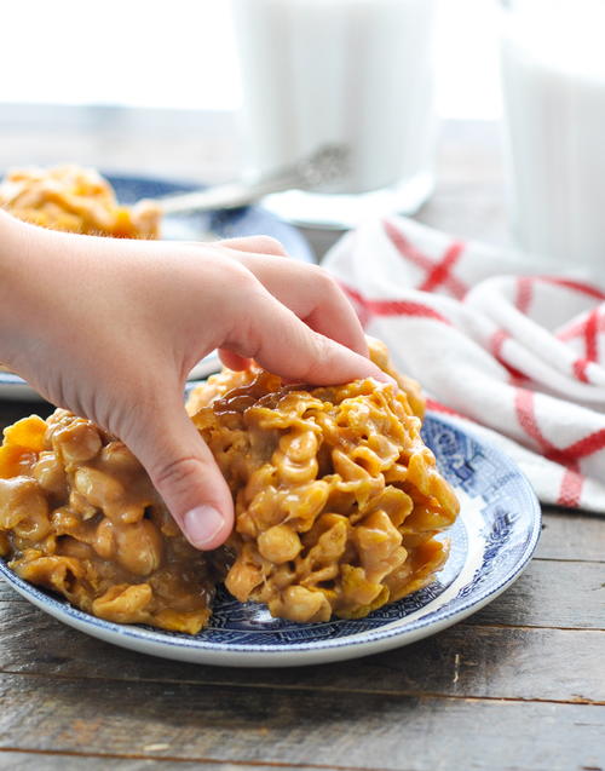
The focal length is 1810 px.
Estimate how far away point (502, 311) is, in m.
0.612
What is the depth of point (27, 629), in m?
0.453
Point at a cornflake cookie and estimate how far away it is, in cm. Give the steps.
Location: (324, 490)
Opposite edges: (228, 372), (402, 594)
Span in pixels = √((402 - 228)² + (594 - 372)²) = 282 px
Physical span ≈ 6.9 cm
Distance from the camera = focal length · physical span / span in pixels = 1810 · 6.9 / 282 = 44.3 cm
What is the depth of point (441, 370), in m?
0.593
